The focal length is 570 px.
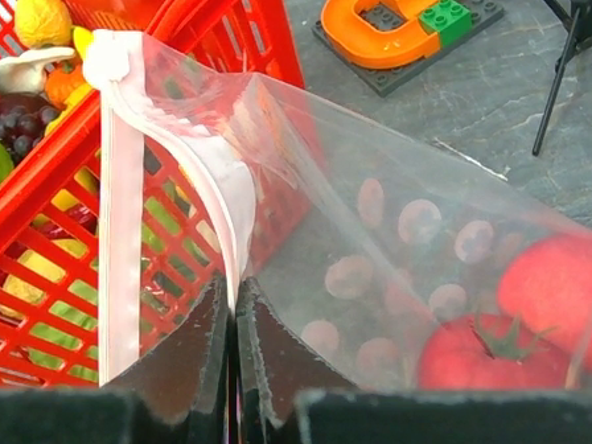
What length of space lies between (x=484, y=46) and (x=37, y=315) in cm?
41.6

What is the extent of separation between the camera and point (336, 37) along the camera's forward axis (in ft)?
1.747

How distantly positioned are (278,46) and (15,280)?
190 mm

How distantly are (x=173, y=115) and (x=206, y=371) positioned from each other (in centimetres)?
10.6

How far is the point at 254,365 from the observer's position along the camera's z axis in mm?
88

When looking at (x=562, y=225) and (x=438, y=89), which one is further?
(x=438, y=89)

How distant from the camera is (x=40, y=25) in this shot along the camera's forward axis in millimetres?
564

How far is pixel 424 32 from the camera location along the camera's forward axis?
1.662 ft

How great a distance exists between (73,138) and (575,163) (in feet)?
1.128

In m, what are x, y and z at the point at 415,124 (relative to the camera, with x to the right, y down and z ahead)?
(0.097, -0.080, 0.483)

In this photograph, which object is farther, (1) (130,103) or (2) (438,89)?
(2) (438,89)

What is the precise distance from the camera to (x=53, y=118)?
504mm

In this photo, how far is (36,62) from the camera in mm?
584

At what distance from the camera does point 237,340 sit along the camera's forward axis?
0.105 metres

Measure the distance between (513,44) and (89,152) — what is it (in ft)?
1.271

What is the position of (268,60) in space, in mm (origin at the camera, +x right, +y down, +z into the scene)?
(-16, -93, 328)

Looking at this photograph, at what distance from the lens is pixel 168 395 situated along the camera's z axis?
0.243ft

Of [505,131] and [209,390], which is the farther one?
[505,131]

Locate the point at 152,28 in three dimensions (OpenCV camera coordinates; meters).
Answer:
(-0.065, -0.087, 0.251)

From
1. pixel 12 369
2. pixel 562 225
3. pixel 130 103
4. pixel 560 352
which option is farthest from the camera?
pixel 562 225

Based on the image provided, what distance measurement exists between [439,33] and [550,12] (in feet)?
0.305

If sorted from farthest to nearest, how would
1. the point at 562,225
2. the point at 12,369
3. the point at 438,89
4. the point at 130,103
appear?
the point at 438,89 > the point at 562,225 > the point at 12,369 > the point at 130,103

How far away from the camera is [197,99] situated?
19.1 centimetres
